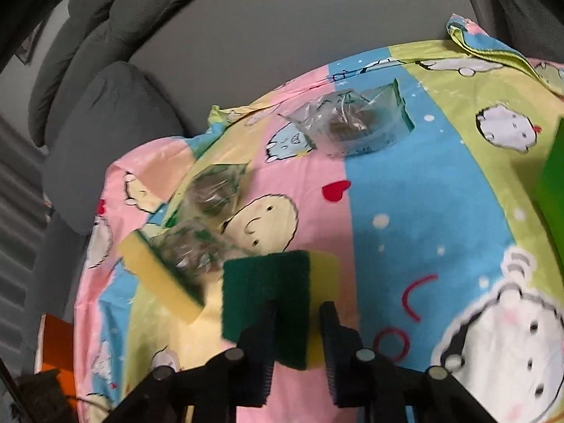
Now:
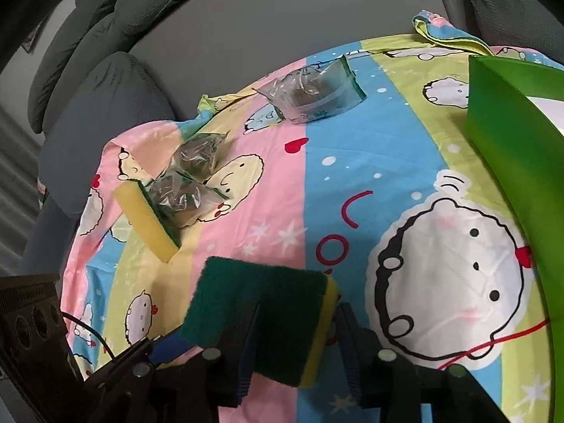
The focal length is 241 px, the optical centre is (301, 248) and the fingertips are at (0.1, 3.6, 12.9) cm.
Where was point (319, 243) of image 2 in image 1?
[377, 337]
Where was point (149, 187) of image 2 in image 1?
[161, 238]
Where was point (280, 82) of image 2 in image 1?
[316, 110]
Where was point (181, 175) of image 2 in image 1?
[200, 232]
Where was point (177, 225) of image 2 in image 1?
[198, 282]
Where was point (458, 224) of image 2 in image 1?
[520, 318]
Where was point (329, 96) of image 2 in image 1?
[377, 132]
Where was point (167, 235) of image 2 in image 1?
[187, 295]
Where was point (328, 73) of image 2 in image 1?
[377, 103]
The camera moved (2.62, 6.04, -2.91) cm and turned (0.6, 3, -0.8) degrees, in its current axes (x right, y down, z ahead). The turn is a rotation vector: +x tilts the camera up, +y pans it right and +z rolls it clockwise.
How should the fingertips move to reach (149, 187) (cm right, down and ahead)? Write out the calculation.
In image 1: (161, 238)
Lens distortion: too large to triangulate
Estimated depth: about 23.6 cm
Right of the camera: about -17.9 cm
Down from the camera: about -7.1 cm
Offset = (right, down, depth) - fingertips = (-17.9, -7.1, 23.6) - (0.1, 3.6, 12.9) = (-18.0, -10.7, 10.7) cm
Between the fingers? no
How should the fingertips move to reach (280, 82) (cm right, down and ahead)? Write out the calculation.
In image 1: (316, 110)
Lens distortion: too large to triangulate
Estimated depth: about 20.8 cm
Right of the camera: about -2.2 cm
Down from the camera: about -17.4 cm
Offset = (right, down, depth) - fingertips = (-2.2, -17.4, 20.8) - (0.1, 3.6, 12.9) = (-2.3, -21.0, 7.9) cm
Between the fingers? no
